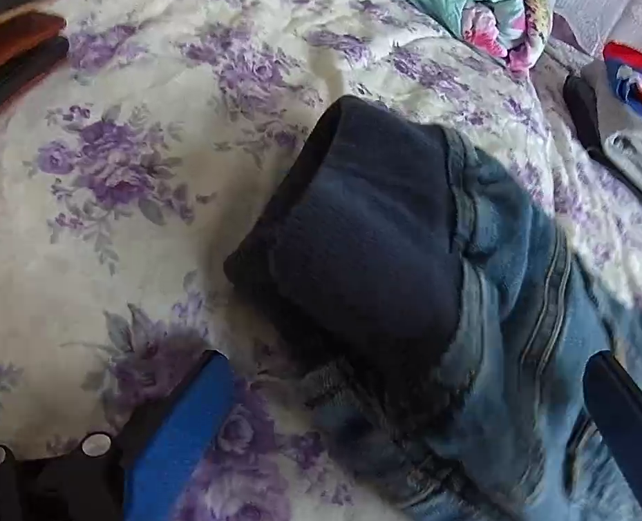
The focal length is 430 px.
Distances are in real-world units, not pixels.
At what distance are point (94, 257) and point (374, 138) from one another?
0.090 m

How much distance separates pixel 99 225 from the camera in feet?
0.363

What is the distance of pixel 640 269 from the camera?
306mm

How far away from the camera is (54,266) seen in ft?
0.321

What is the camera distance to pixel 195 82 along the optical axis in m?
0.164

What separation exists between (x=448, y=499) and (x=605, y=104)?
0.497 m

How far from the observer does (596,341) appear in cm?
12.2

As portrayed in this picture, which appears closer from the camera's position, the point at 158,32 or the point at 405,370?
the point at 405,370

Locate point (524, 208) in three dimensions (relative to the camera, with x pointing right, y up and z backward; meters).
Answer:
(0.065, 0.017, -0.125)

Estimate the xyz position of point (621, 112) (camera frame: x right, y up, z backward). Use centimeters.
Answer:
(33.8, 17.2, -37.6)

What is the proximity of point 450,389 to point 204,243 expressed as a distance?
8.2 cm

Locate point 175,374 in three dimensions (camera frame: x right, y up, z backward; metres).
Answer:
(-0.038, -0.029, -0.101)

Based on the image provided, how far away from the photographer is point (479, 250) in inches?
4.35

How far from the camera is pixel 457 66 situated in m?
0.323

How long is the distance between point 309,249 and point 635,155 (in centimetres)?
48.7

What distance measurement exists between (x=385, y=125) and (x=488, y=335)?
0.077 metres

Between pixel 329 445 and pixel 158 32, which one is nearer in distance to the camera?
pixel 329 445

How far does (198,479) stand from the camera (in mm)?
89

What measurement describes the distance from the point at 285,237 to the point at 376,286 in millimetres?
22

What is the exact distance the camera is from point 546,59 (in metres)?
0.583

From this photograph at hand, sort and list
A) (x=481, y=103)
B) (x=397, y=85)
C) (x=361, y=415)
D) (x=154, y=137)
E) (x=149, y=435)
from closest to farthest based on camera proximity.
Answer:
(x=149, y=435)
(x=361, y=415)
(x=154, y=137)
(x=397, y=85)
(x=481, y=103)

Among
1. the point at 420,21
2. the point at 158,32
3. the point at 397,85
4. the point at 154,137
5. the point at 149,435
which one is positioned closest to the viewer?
the point at 149,435

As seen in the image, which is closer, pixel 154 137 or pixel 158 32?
pixel 154 137
